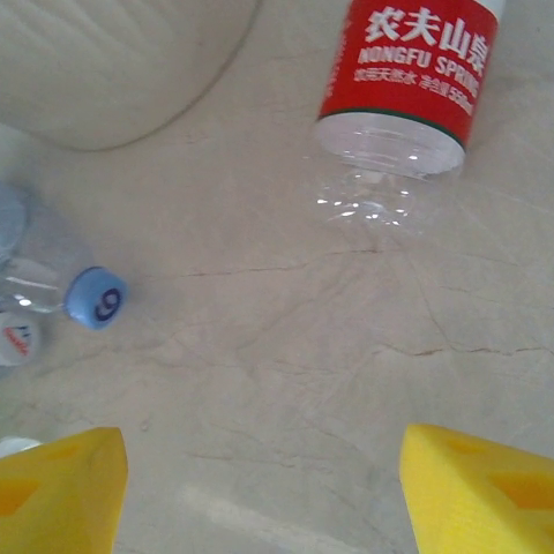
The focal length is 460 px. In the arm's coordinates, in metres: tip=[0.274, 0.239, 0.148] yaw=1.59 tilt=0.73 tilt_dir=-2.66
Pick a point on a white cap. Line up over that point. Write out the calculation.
White cap: at (6, 338)
Going straight down, the gripper lands at: (365, 398)
Gap right in the image: about -0.196 m
Gap up in the image: about 0.031 m
Image right, in the arm's axes = (cos(yaw), sin(yaw)) = (cos(1.59), sin(1.59)) = (-0.019, 1.000)
Image up, in the arm's axes = (-sin(yaw), cos(yaw)) = (-1.000, -0.019)
Move = gap right * image right + gap up * image up = -0.196 * (-0.019, 1.000) + 0.031 * (-1.000, -0.019) = (-0.027, -0.197) m
New position = tip + move = (0.274, 0.239) + (-0.027, -0.197) = (0.247, 0.042) m
Distance to move = sqrt((-0.027)^2 + (-0.197)^2) = 0.199 m
Lined up to begin with (within 0.02 m)? 0.199 >= 0.02, so no
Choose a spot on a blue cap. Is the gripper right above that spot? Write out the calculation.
Blue cap: at (96, 298)
Going straight down, the gripper lands at: (365, 398)
Gap right in the image: about -0.128 m
Gap up in the image: about 0.050 m
Image right, in the arm's axes = (cos(yaw), sin(yaw)) = (cos(1.59), sin(1.59)) = (-0.019, 1.000)
Image up, in the arm's axes = (-sin(yaw), cos(yaw)) = (-1.000, -0.019)
Move = gap right * image right + gap up * image up = -0.128 * (-0.019, 1.000) + 0.050 * (-1.000, -0.019) = (-0.048, -0.129) m
New position = tip + move = (0.274, 0.239) + (-0.048, -0.129) = (0.226, 0.110) m
Distance to move = sqrt((-0.048)^2 + (-0.129)^2) = 0.138 m
Lined up (within 0.02 m)? 0.138 >= 0.02, so no
